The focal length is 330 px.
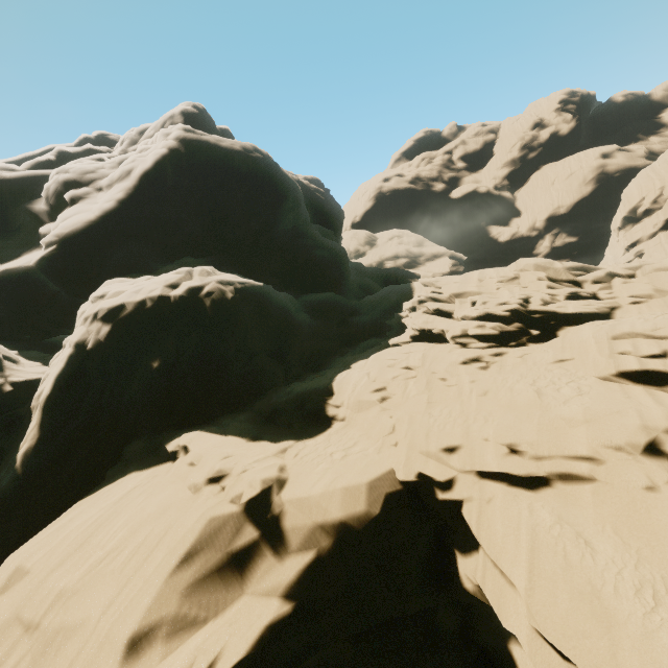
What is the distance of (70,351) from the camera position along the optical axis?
13758mm

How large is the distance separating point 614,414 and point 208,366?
43.9 feet

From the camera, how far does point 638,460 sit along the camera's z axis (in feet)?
21.6

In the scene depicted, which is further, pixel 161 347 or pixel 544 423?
pixel 161 347

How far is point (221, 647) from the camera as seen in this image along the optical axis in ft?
21.1

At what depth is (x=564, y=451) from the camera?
730cm

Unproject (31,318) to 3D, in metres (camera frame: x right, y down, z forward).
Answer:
(-17.57, -0.88, 19.42)

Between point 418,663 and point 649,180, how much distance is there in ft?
248

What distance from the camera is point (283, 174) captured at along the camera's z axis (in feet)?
108

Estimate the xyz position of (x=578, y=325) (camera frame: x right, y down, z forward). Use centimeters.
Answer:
(946, -34, 1291)

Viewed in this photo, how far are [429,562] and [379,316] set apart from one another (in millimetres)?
16194

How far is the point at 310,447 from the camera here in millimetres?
11227

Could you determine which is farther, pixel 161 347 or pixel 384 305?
pixel 384 305

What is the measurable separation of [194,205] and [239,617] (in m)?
27.5

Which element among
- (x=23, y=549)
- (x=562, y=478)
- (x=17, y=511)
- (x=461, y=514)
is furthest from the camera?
(x=17, y=511)

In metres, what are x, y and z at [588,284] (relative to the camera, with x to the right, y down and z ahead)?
(11.34, -2.21, 14.91)

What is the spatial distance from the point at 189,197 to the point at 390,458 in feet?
86.7

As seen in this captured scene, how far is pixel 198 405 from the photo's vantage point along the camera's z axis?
551 inches

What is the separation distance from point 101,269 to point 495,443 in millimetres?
23312

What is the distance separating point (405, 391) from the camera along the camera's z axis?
1260cm

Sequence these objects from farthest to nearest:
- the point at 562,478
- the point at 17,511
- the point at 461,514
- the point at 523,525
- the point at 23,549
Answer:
the point at 17,511 > the point at 23,549 > the point at 461,514 > the point at 562,478 > the point at 523,525

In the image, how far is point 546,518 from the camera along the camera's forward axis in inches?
260

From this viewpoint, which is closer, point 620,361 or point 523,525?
point 523,525
